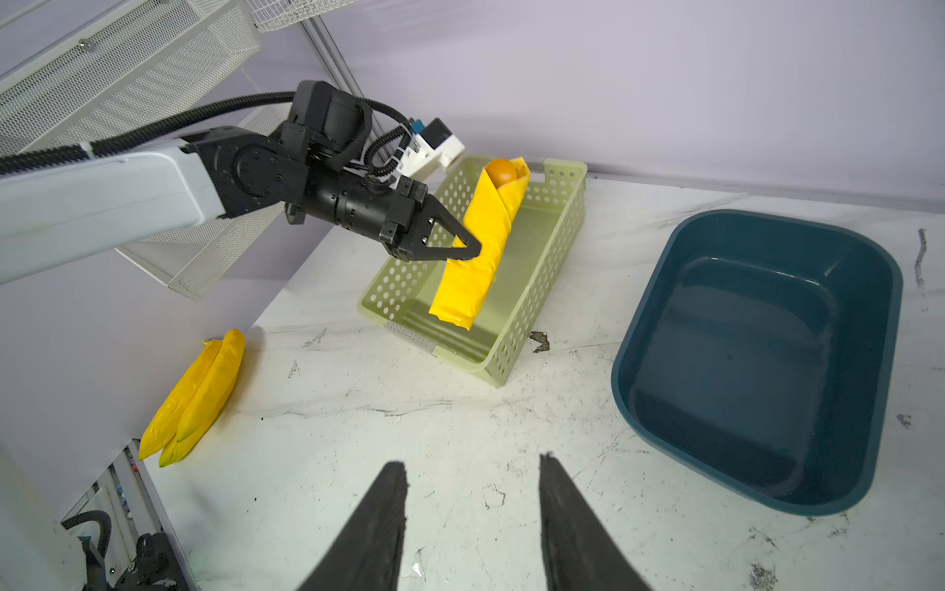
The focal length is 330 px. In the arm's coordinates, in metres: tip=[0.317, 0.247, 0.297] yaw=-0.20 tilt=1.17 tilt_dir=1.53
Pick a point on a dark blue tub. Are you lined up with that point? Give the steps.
Dark blue tub: at (753, 366)
Spot straight below the gripper: (572, 539)
Error right in the image ≈ 0.195 m
Error up in the image ≈ 0.120 m
Image right, in the arm's axes = (cos(yaw), sin(yaw)) = (cos(-0.20), sin(-0.20)) = (0.980, -0.199)
Image up, in the arm's axes = (-sin(yaw), cos(yaw)) = (0.199, 0.980)
Move = error right × image right + error up × image up = 0.195 × (0.980, -0.199) + 0.120 × (0.199, 0.980) = (0.215, 0.079) m
Goal = tip + move = (0.317, 0.247) + (0.215, 0.079) = (0.532, 0.326) m
Length of the move = √(0.215² + 0.079²) = 0.229 m
Lined up (within 0.02 m)? 0.229 ≥ 0.02, so no
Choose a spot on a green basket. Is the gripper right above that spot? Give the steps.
Green basket: at (398, 300)
Spot straight below the gripper: (572, 539)
Error right in the image ≈ -0.192 m
Error up in the image ≈ 0.273 m
Image right, in the arm's axes = (cos(yaw), sin(yaw)) = (cos(-0.20), sin(-0.20)) = (0.980, -0.199)
Image up, in the arm's axes = (-sin(yaw), cos(yaw)) = (0.199, 0.980)
Move = error right × image right + error up × image up = -0.192 × (0.980, -0.199) + 0.273 × (0.199, 0.980) = (-0.134, 0.306) m
Goal = tip + move = (0.317, 0.247) + (-0.134, 0.306) = (0.183, 0.553) m
Length of the move = √((-0.134)² + 0.306²) = 0.334 m
Lined up (within 0.02 m)? 0.334 ≥ 0.02, so no
